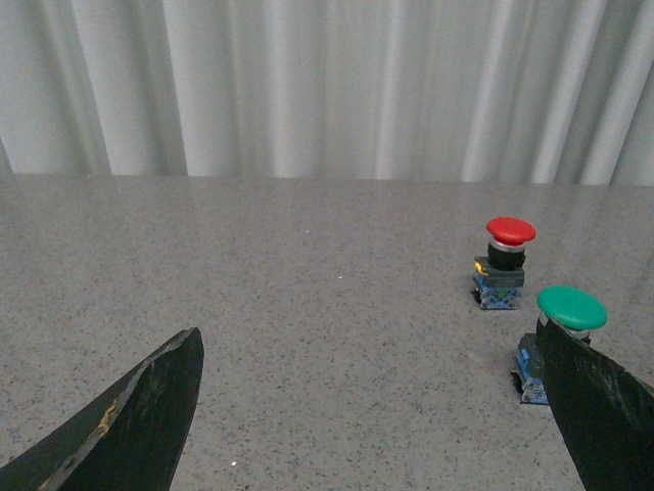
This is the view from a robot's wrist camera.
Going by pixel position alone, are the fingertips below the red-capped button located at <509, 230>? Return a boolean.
True.
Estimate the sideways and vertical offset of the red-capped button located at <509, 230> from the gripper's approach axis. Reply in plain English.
The sideways and vertical offset from the gripper's axis to the red-capped button located at <509, 230> is 13.9 cm right and 8.4 cm down.
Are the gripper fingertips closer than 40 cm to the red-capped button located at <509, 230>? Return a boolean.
True
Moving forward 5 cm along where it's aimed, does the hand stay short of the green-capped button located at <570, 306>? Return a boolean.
True
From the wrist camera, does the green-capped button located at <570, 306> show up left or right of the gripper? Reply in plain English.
Pretty sure it's right.
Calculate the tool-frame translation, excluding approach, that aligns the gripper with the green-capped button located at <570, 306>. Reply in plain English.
It's 13.7 cm right and 8.4 cm down in the gripper's frame.
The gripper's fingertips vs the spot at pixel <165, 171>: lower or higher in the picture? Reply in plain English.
In the picture, the gripper's fingertips appear lower than the spot at pixel <165, 171>.
